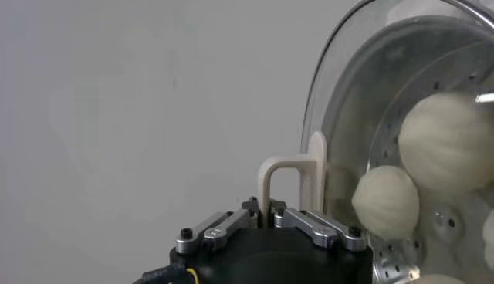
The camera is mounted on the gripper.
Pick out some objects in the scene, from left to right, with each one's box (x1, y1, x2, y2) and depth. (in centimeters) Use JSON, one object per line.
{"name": "white steamed bun", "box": [352, 166, 419, 239], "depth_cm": 24.6}
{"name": "white steamed bun", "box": [398, 93, 494, 195], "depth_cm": 17.2}

